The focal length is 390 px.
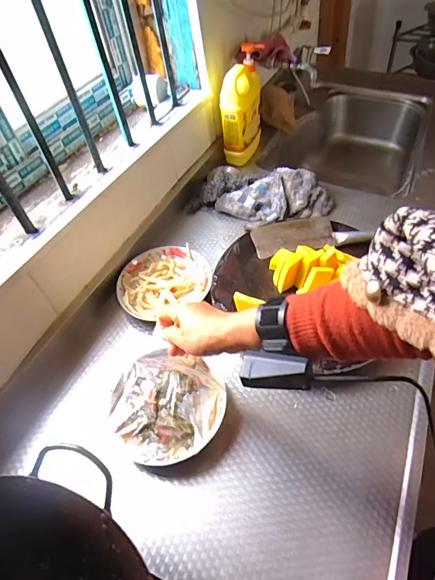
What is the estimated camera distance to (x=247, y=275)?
2.304 ft

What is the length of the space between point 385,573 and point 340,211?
62.8 centimetres

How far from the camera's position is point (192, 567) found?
1.614ft

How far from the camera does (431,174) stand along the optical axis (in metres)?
0.891

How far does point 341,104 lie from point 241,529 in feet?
3.899

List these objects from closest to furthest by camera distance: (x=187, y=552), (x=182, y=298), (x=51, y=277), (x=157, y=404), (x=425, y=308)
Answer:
(x=425, y=308), (x=187, y=552), (x=157, y=404), (x=51, y=277), (x=182, y=298)

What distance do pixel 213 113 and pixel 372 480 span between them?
2.616 feet

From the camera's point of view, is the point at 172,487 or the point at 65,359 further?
the point at 65,359

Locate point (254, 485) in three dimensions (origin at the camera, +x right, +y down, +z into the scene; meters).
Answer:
(0.052, 0.257, 0.537)

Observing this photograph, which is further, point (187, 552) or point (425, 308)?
point (187, 552)

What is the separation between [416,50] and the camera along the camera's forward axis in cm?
159.1

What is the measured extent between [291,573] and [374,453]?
0.179m

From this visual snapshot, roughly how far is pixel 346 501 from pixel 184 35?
88.9 centimetres

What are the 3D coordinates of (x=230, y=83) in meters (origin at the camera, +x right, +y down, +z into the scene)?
(0.029, -0.445, 0.802)

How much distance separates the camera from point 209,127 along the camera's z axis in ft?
2.998

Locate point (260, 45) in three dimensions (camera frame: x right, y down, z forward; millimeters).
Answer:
(98, -555, 833)

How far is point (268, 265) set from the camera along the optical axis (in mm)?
713

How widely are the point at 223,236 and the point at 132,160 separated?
0.236 meters

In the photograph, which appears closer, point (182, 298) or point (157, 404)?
point (157, 404)

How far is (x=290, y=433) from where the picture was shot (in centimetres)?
57.4

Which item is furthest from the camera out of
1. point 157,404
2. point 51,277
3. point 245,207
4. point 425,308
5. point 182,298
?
point 245,207

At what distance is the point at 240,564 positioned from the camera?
48.9 cm

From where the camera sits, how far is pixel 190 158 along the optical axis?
2.920ft
